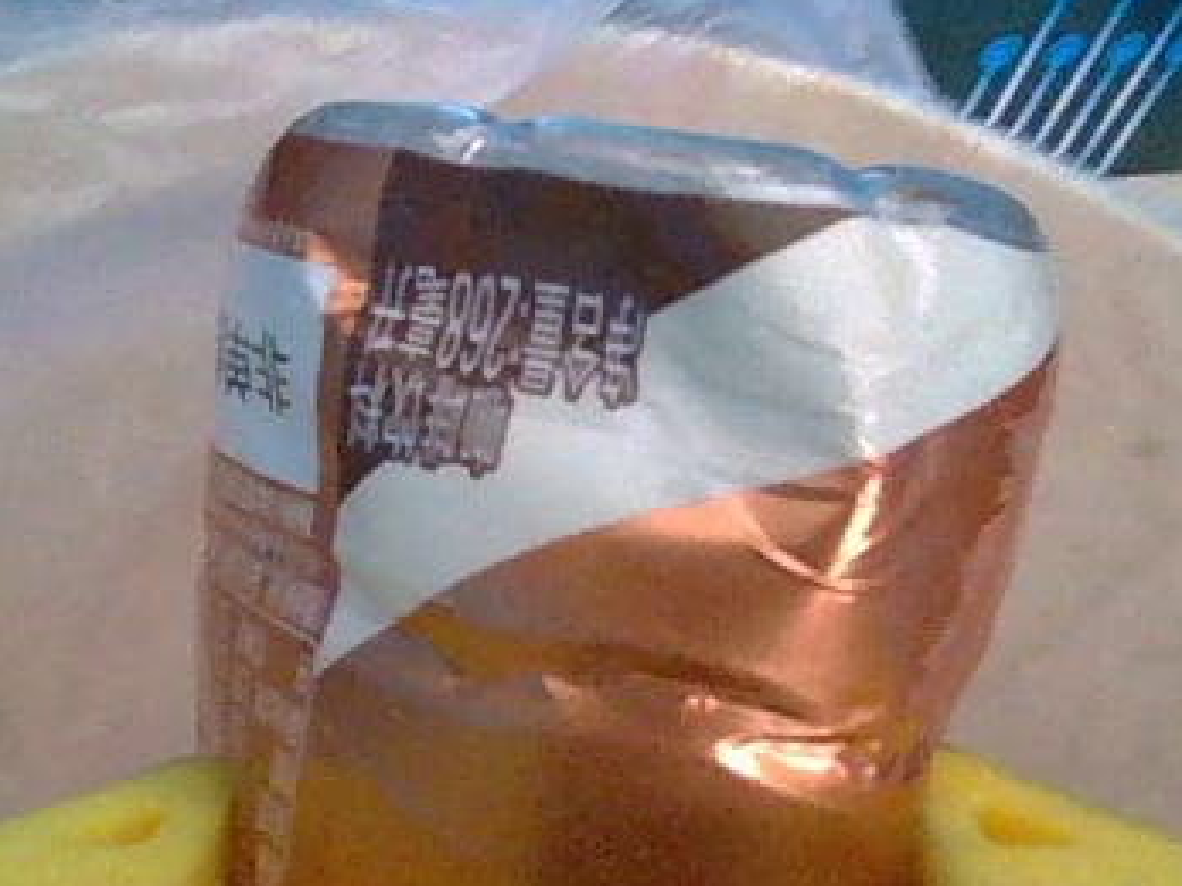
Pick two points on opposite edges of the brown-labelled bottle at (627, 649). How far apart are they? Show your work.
Real size ~ 4.8 cm
Endpoints: (202, 624), (971, 670)
Size in pixels = sqrt((971 - 202)**2 + (670 - 624)**2) = 770 px
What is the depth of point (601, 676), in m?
0.073
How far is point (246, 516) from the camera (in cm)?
8.1
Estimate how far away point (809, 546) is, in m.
0.073
